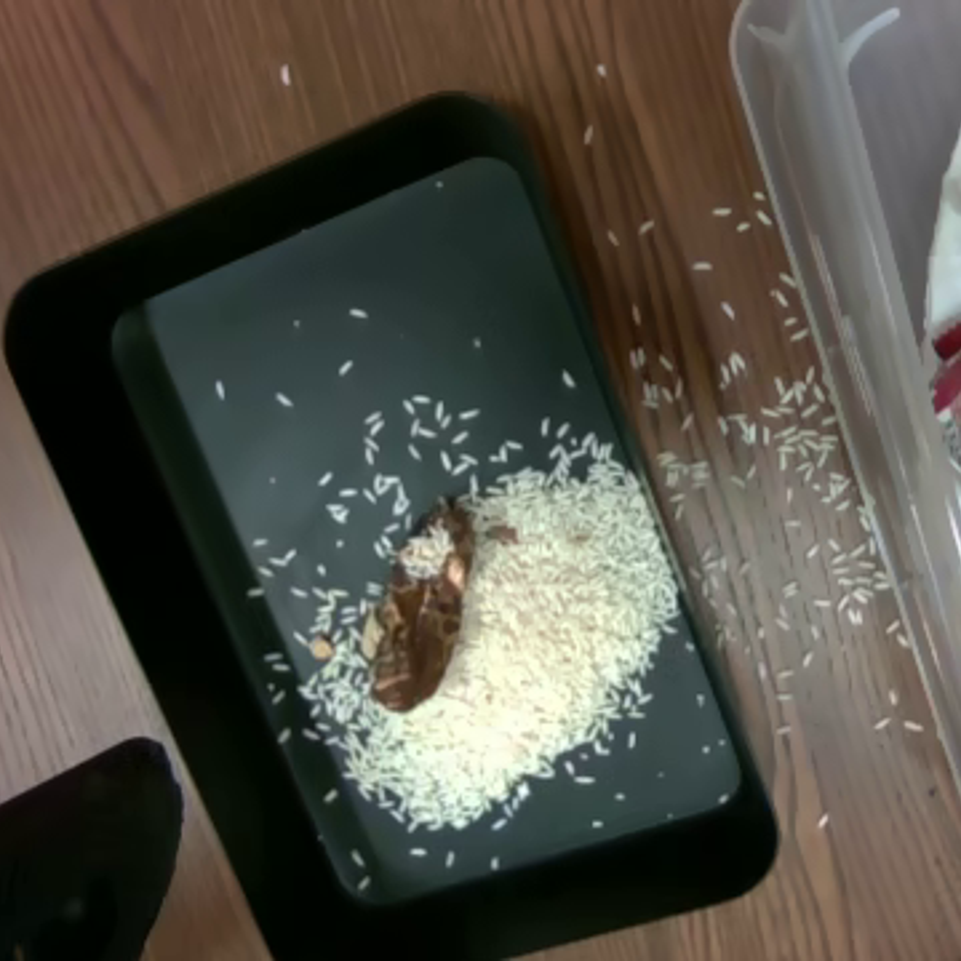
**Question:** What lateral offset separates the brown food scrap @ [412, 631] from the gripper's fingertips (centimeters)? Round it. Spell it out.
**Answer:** six centimetres left

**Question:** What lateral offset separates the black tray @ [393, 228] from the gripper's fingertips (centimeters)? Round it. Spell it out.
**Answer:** seven centimetres left

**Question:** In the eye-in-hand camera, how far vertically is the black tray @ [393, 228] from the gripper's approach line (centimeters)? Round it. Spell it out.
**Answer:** two centimetres up

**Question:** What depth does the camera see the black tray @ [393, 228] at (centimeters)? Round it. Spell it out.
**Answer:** thirty centimetres

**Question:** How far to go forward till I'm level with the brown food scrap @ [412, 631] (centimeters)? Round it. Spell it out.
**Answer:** seventeen centimetres

